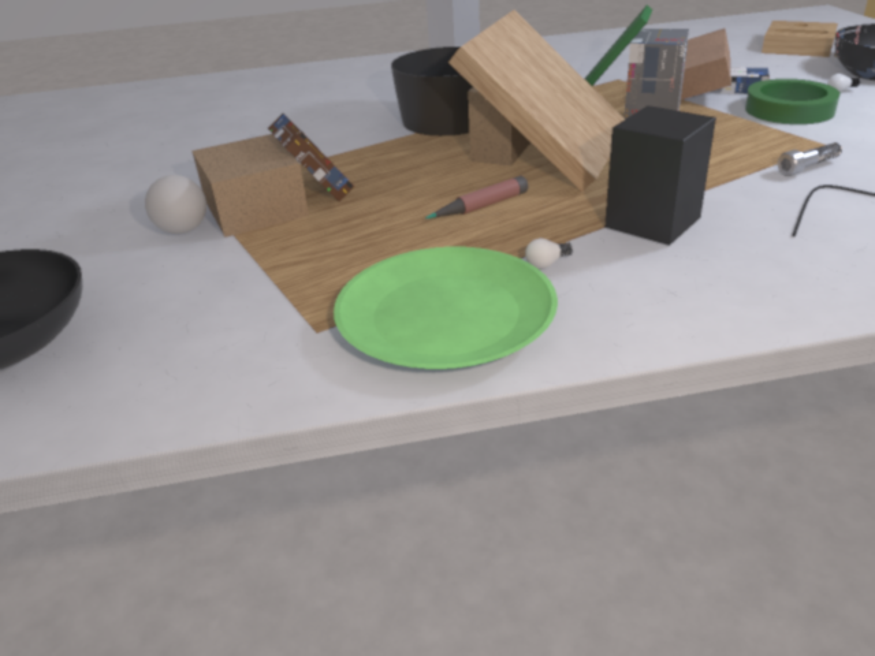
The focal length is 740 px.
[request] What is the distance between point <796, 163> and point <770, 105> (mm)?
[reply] 171
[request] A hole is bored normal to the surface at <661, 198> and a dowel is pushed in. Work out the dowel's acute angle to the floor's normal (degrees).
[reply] 90
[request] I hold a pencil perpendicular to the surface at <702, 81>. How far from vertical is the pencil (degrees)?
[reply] 90
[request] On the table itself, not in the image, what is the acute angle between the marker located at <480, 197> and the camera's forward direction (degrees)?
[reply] 59
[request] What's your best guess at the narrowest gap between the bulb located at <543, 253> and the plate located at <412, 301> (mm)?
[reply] 7
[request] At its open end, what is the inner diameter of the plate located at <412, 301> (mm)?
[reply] 164
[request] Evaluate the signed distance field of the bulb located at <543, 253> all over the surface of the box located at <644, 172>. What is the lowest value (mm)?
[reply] 66
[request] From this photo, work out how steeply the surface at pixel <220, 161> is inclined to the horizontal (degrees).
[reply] 0
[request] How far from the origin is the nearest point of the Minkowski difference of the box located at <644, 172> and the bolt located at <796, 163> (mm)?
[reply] 137
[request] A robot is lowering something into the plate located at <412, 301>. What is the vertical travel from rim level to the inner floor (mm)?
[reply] 11
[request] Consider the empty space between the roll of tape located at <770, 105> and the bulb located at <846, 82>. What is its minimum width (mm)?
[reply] 35
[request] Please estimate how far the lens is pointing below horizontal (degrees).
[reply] 34
